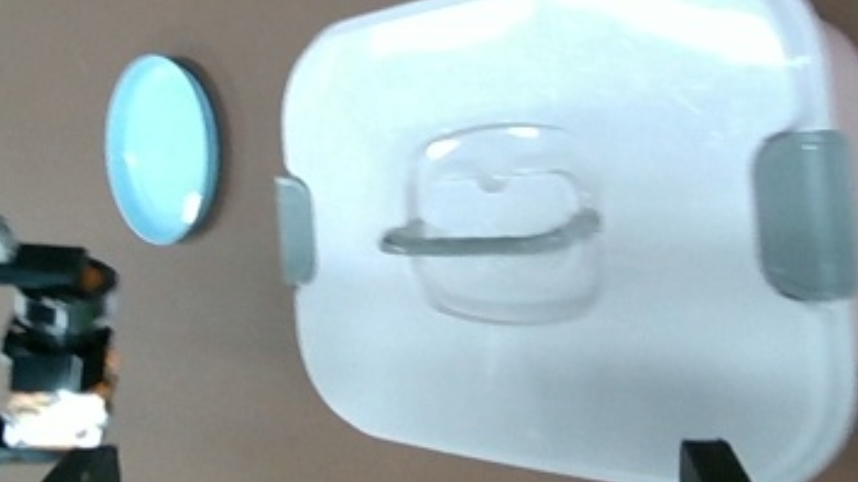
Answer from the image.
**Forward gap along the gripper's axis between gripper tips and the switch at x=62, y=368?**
Roughly 222 mm

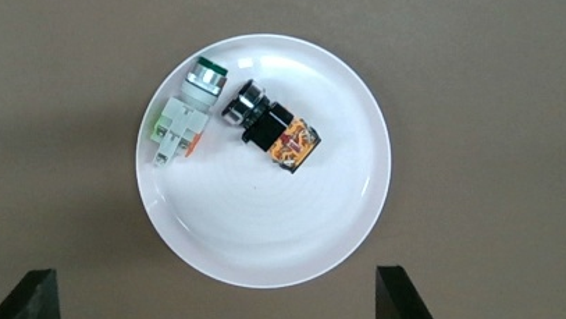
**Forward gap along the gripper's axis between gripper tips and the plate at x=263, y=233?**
Roughly 234 mm

